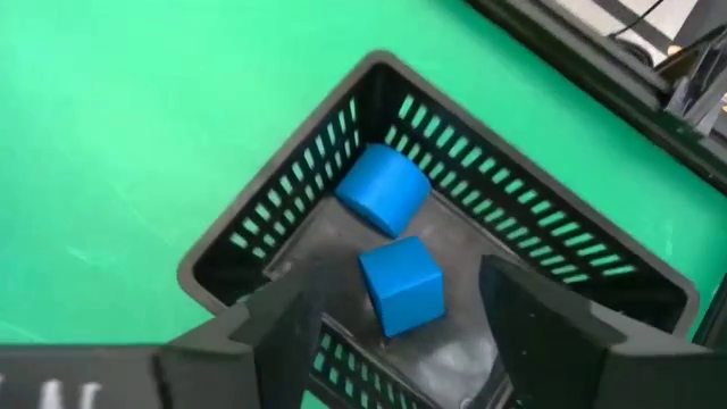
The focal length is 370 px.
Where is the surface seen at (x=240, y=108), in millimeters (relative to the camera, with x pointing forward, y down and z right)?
(187, -50, -64)

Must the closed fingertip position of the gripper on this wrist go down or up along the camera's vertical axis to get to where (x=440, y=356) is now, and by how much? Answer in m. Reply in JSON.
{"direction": "down", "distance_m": 0.052}

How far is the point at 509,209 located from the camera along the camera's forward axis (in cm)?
16.4

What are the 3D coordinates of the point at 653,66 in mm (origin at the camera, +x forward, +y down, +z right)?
(214, -83, 170)

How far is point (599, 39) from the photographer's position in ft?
0.663

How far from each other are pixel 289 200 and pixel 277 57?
9.1 cm

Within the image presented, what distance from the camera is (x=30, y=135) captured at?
0.572 feet

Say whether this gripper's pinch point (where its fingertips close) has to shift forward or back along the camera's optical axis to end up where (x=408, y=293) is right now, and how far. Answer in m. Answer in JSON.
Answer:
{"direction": "forward", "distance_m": 0.048}

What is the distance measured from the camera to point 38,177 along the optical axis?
0.560ft

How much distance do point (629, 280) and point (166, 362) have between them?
16.8cm

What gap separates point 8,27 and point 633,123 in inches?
13.19

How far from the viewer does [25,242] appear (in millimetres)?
165

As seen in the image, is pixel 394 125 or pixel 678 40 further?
pixel 678 40

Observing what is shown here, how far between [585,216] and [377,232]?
89 millimetres

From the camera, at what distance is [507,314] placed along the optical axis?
0.288 feet

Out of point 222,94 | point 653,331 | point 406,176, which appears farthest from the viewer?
point 222,94

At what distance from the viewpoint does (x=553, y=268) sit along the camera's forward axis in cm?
17.6

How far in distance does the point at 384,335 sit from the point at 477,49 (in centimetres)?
16.4

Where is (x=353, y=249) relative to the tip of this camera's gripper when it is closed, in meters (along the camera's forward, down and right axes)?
(0.069, 0.002, -0.016)

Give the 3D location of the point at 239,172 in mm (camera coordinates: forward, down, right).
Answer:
(181, -17, -62)

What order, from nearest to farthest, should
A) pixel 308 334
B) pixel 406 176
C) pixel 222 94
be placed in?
pixel 308 334 < pixel 406 176 < pixel 222 94

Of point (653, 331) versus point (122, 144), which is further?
point (122, 144)

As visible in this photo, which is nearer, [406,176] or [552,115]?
[406,176]

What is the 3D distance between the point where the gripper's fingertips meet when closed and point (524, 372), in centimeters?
4.2

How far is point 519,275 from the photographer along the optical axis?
8.8cm

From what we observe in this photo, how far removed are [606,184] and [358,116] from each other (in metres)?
0.145

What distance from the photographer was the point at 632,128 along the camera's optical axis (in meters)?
0.208
